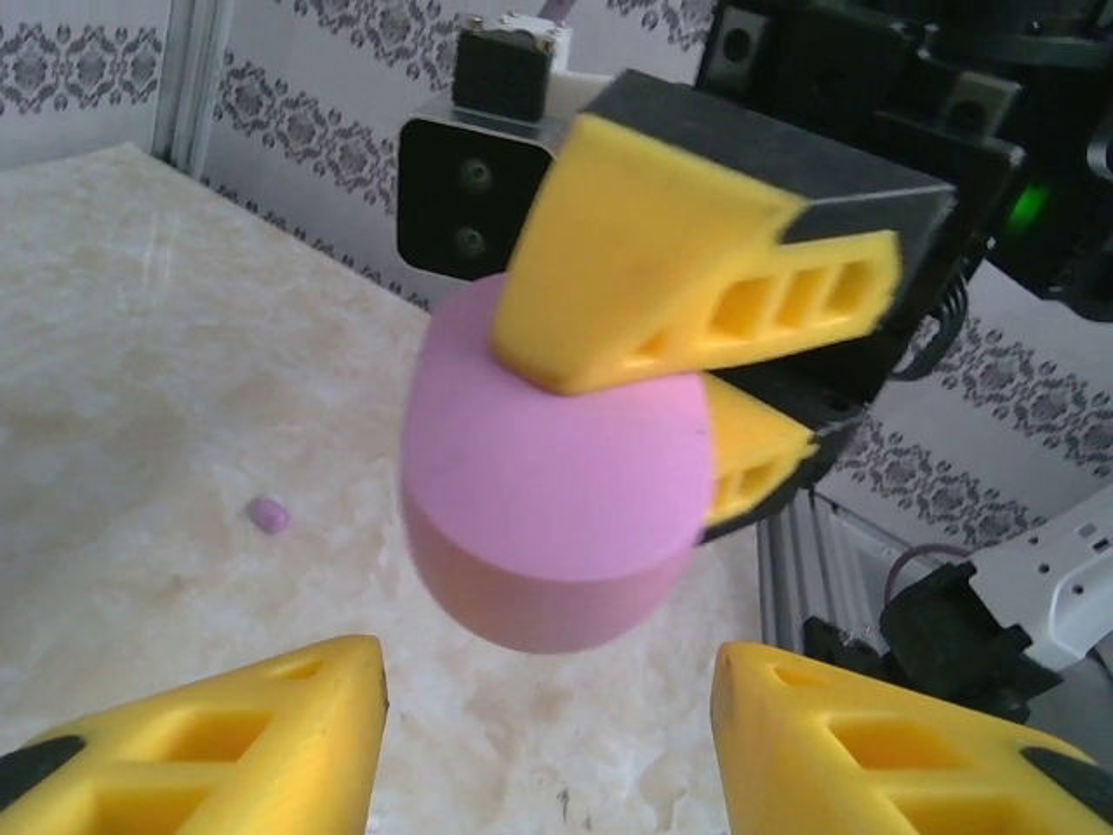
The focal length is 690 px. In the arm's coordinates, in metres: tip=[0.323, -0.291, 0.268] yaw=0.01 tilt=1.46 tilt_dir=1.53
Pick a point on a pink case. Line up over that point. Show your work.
Pink case: pixel (548, 505)
Where the gripper would land: (550, 672)
Offset right in the picture ≈ -0.012 m
Offset up in the picture ≈ 0.002 m
Picture right, in the arm's axes = (cos(yaw), sin(yaw)) = (cos(0.01), sin(0.01)) = (1.000, 0.010)
Picture up, in the arm's axes = (-sin(yaw), cos(yaw)) = (-0.010, 1.000)
Move = offset right × picture right + offset up × picture up = -0.012 × (1.000, 0.010) + 0.002 × (-0.010, 1.000) = (-0.012, 0.002) m
New position = tip + move = (0.323, -0.291) + (-0.012, 0.002) = (0.311, -0.289) m
Length of the move = √((-0.012)² + 0.002²) = 0.012 m
Lined up before the move (within 0.02 m)? 0.012 < 0.02, so yes
